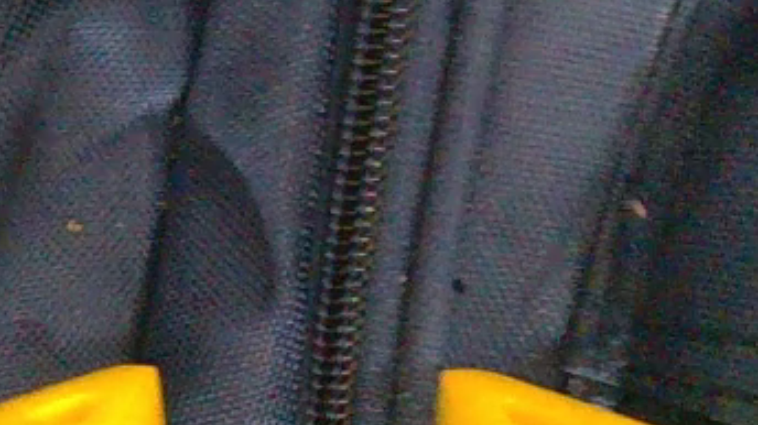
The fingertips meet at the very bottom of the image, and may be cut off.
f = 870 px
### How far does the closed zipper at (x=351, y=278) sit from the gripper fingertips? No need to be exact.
Close to 2 centimetres.

